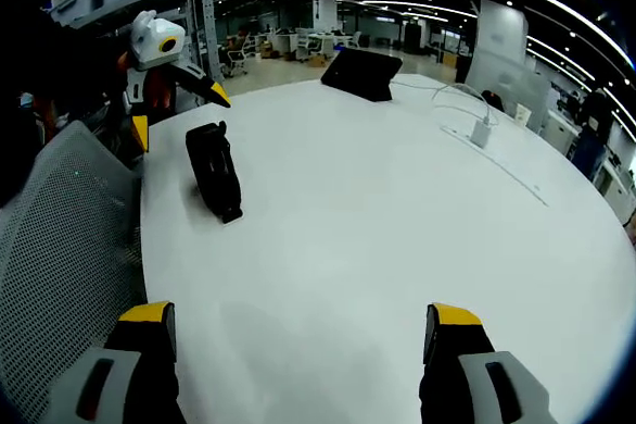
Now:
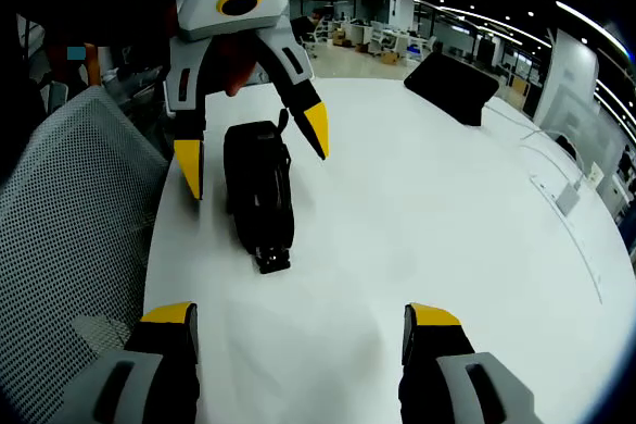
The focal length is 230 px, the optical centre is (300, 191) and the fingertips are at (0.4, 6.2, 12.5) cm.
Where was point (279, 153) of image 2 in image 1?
[222, 142]
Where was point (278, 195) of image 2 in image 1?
[225, 165]
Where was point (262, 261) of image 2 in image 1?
[223, 215]
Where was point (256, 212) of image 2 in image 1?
[213, 177]
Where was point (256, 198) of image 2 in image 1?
[211, 165]
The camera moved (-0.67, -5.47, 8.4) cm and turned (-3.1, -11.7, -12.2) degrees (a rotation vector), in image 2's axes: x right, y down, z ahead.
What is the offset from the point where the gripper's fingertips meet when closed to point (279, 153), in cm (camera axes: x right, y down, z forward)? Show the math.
Same point in image 1: (222, 142)
Lens distortion: too large to triangulate
Depth ~ 15.9 cm
Right of the camera = (x - centre x) * depth / focal length = (279 - 300) * 15.9 / 230 = -1.5 cm
Down from the camera = (y - centre y) * depth / focal length = (153 - 191) * 15.9 / 230 = -2.6 cm
From the fingertips = (right, down, depth) - fingertips = (-1.5, -2.6, 15.9) - (0.4, 6.2, 12.5) = (-1.9, -8.8, 3.4) cm
Between the fingers? no
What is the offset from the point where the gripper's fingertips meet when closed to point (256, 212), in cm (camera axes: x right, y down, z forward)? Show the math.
Same point in image 1: (213, 177)
Lens distortion: small
With the camera's turn undone = (213, 177) rotated by (3.1, 11.7, 12.2) degrees = (269, 153)
Shift in y = 153 - 212 = -59 px
Pixels from centre = 153 - 191 = -38 px
Depth = (focal length * move down - pixels from centre * move ahead) / shift = (230 * (-5.47) - (-38) * 8.4) / (-59) = (-1258.1 - (-319.2)) / (-59) = -938.9 / (-59) = 15.9 cm
Right of the camera = (x - centre x) * depth / focal length = (256 - 300) * 15.9 / 230 = -3.0 cm
Down from the camera = (y - centre y) * depth / focal length = (212 - 191) * 15.9 / 230 = 1.5 cm
From the fingertips = (right, down, depth) - fingertips = (-3.0, 1.5, 15.9) - (0.4, 6.2, 12.5) = (-3.4, -4.7, 3.4) cm
Between the fingers? no
